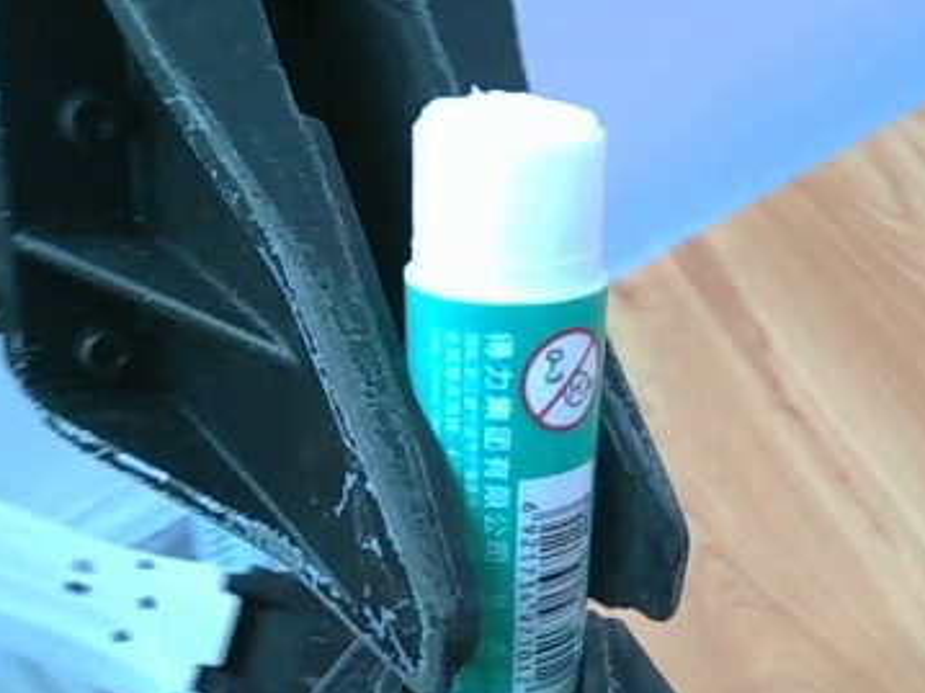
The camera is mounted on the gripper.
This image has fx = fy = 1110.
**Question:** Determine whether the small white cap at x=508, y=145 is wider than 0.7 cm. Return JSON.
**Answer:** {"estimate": true}

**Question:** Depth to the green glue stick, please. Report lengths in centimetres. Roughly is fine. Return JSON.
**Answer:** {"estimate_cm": 10}

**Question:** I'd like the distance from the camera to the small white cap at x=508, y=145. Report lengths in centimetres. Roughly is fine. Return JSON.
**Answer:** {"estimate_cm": 10}

